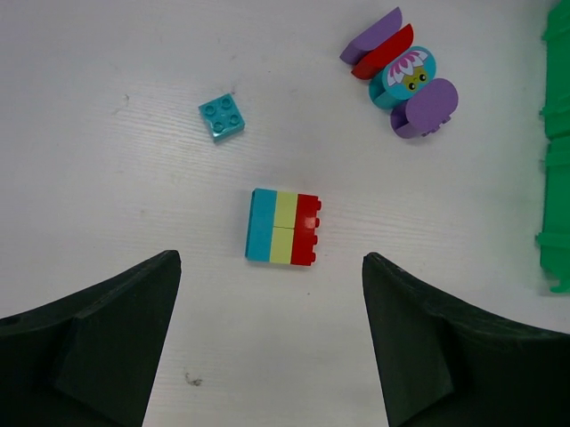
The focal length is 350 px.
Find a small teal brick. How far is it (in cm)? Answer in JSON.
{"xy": [221, 116], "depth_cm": 31.0}
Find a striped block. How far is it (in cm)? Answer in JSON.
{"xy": [283, 228], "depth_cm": 30.6}
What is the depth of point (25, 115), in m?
0.297
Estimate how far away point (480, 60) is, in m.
0.384
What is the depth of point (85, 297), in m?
0.093
